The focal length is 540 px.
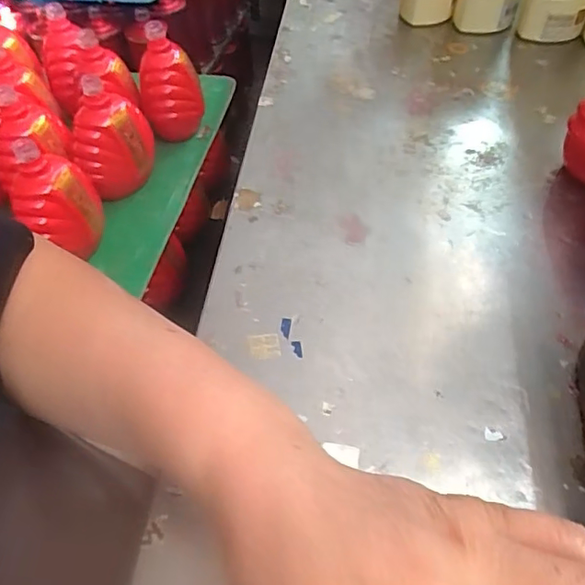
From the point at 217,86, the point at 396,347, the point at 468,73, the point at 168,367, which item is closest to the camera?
the point at 168,367

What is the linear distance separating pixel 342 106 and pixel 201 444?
21.11 inches

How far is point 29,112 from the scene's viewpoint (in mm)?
732

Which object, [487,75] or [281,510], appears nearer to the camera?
[281,510]

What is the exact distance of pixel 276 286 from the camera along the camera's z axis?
18.54 inches

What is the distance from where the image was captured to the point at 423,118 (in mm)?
639

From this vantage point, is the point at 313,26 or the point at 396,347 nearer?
the point at 396,347

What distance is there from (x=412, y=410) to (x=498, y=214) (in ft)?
0.808

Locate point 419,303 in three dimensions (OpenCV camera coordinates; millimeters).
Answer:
(108, 10, 460)

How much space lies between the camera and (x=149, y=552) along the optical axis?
0.333 m

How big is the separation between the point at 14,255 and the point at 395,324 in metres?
0.282

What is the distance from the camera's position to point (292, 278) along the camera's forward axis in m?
0.477

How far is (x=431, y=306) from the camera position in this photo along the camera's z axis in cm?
45.7

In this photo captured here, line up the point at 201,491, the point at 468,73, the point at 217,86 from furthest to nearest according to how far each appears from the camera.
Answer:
the point at 217,86 > the point at 468,73 > the point at 201,491

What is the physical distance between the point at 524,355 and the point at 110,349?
1.040ft

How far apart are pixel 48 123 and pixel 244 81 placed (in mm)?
962

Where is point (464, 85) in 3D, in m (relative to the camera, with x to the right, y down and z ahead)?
(0.217, -0.262, 0.684)

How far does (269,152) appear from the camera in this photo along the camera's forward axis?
0.595 meters

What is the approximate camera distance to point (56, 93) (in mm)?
864

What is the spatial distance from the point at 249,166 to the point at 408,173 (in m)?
0.170

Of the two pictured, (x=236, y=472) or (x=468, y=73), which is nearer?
(x=236, y=472)

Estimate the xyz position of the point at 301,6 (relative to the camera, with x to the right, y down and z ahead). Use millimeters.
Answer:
(13, -427, 808)

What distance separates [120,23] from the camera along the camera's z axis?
1019 millimetres
